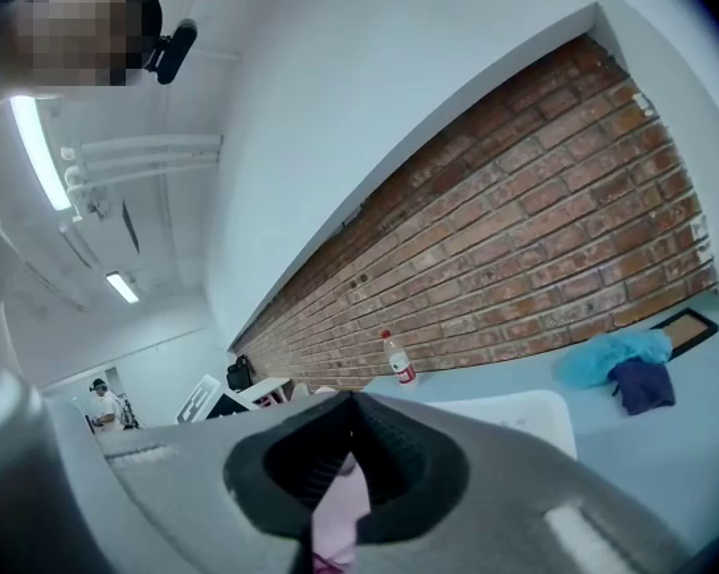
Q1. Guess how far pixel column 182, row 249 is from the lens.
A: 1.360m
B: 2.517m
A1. B

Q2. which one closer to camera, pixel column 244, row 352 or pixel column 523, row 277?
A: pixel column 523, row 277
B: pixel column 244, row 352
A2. A

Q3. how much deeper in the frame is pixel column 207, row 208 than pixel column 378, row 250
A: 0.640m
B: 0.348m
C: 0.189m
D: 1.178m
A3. D

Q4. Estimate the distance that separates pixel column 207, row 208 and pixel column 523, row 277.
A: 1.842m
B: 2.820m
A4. B

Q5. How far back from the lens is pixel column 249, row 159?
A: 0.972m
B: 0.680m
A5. A

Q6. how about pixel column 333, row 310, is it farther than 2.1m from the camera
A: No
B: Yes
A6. A

